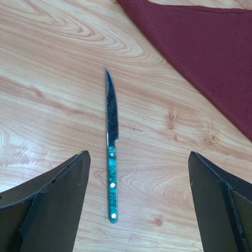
In the left-right direction, the knife at (x=111, y=141) is displaced from the claw by 0.044 metres left.
The approach-axis offset between the TCP and the knife at (x=111, y=141) is 0.125 metres.
